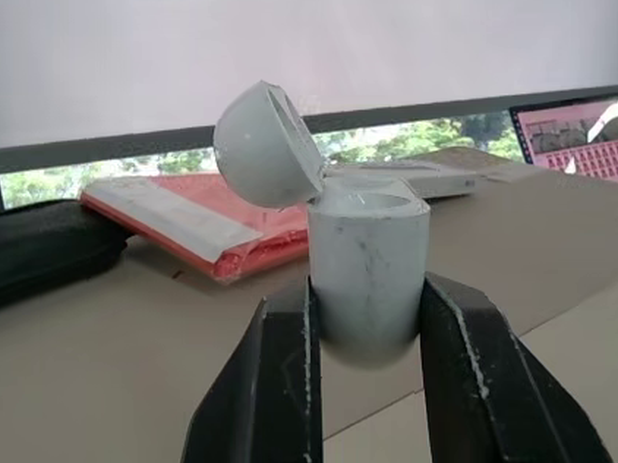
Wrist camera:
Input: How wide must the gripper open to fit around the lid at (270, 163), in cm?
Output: 1.6 cm
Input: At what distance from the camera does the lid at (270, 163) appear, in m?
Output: 0.094 m
